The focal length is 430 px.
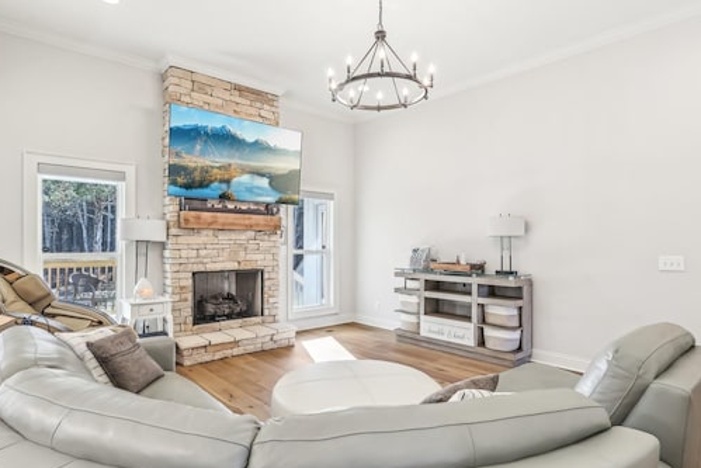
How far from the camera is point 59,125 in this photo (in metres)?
3.87

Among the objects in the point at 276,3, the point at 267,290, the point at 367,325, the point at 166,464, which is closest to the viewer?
the point at 166,464

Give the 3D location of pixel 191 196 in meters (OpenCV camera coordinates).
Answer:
(-1.63, -0.38, 4.37)

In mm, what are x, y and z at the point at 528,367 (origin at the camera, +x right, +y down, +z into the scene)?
(1064, 800, 2569)

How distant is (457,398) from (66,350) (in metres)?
1.55

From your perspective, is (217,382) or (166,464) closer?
(166,464)

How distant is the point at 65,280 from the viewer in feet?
13.1

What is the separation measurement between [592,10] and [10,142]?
491 centimetres

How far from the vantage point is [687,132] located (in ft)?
11.3

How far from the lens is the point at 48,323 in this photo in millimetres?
2663

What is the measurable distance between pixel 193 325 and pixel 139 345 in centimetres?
226

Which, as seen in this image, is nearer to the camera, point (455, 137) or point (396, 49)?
point (396, 49)

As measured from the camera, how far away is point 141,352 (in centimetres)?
221

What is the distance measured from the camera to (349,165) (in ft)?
20.6

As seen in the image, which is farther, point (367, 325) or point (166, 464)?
point (367, 325)

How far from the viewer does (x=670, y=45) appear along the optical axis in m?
3.53

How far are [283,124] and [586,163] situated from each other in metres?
3.49

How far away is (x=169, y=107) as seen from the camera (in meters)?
4.26

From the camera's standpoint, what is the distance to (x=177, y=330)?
4.32 m

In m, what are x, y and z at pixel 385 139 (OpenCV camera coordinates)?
(0.47, -1.28, 5.92)

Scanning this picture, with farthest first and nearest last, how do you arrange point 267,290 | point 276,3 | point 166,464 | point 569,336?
point 267,290 > point 569,336 > point 276,3 > point 166,464

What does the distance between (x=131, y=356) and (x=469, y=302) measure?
3.46 meters

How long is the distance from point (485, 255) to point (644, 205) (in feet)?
5.13
